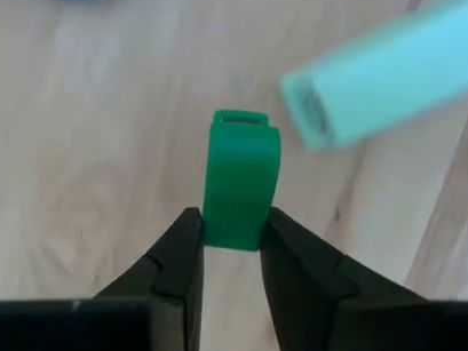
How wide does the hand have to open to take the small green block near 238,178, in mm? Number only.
18
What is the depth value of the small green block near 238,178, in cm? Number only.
9.2
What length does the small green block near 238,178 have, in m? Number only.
0.039
